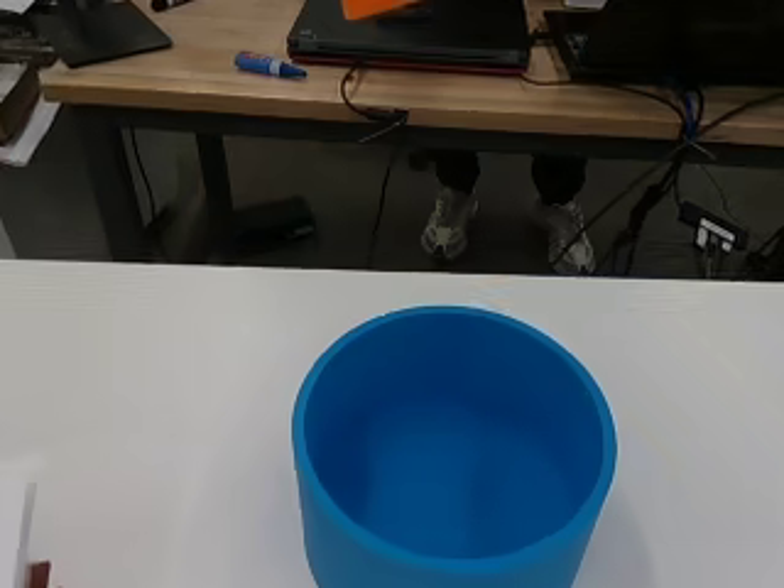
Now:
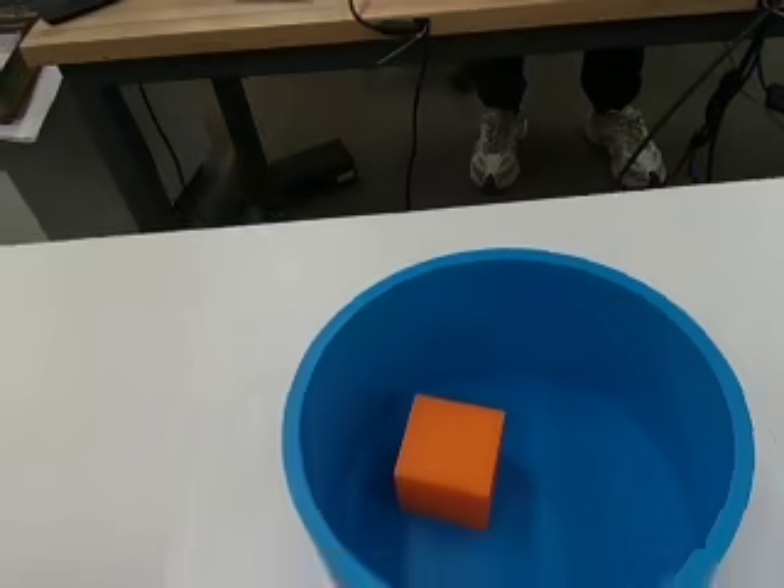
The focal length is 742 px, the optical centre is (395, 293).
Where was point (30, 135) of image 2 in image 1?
[22, 160]
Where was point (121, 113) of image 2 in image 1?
[117, 152]
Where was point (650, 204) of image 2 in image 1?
[569, 290]
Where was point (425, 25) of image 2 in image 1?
[403, 116]
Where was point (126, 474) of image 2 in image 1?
[145, 452]
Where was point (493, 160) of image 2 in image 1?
[444, 232]
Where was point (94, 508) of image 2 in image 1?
[118, 475]
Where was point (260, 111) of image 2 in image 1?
[231, 160]
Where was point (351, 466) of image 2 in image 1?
[329, 458]
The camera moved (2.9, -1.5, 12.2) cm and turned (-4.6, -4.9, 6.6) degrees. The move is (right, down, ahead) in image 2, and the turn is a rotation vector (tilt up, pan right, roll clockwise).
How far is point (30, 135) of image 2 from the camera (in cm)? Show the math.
Match in image 1: (22, 160)
Lens distortion: small
With the camera's turn undone = (22, 160) rotated by (4.6, 4.9, -6.6) degrees = (78, 144)
Shift in x = 78 - 30 = 48 px
Pixels from centre = 78 - 395 = -317 px
Depth = (focal length * move right - pixels from centre * move ahead) / shift = (742 * 2.9 - (-317) * 12.2) / 48 = (2151.8 - (-3867.4)) / 48 = 6019.2 / 48 = 125.4 cm
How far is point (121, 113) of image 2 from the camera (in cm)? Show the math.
Match in image 1: (117, 152)
Lens distortion: small
With the camera's turn undone = (117, 152) rotated by (4.6, 4.9, -6.6) degrees = (166, 123)
Shift in x = 166 - 121 = 45 px
Pixels from centre = 166 - 395 = -229 px
Depth = (focal length * move right - pixels from centre * move ahead) / shift = (742 * 2.9 - (-229) * 12.2) / 45 = (2151.8 - (-2793.8)) / 45 = 4945.6 / 45 = 109.9 cm
